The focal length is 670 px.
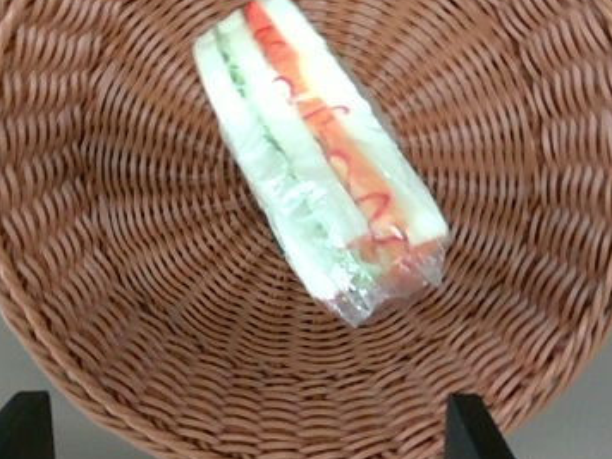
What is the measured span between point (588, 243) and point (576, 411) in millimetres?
114

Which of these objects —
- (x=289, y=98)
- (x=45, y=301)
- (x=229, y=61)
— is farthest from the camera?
(x=45, y=301)

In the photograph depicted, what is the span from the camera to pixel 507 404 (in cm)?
29.8

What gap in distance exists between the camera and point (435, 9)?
29.5cm

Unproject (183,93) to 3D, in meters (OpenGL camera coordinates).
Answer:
(-0.057, 0.063, -0.305)

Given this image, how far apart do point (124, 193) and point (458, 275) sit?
0.548 ft

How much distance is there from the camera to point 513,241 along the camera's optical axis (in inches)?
12.66

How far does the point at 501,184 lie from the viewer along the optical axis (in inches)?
12.37

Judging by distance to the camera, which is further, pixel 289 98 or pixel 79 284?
pixel 79 284

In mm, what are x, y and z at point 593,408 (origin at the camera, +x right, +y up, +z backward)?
(152, -94, -357)

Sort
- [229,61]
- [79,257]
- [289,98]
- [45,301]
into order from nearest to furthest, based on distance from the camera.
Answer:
[289,98] < [229,61] < [45,301] < [79,257]

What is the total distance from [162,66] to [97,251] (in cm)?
9.7

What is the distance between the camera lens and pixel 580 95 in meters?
0.282

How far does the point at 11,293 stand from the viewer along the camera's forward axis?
11.33 inches

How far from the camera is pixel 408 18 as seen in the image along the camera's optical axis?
297mm

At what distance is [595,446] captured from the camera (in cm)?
36.3

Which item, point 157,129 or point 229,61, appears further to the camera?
point 157,129

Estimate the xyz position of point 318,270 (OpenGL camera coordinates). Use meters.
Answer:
(0.004, -0.012, -0.206)

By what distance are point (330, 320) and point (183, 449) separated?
0.090m

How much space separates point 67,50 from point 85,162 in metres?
0.056

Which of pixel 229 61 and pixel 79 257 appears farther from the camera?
pixel 79 257

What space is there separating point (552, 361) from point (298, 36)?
177 millimetres

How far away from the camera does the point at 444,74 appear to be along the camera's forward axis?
30.1 cm
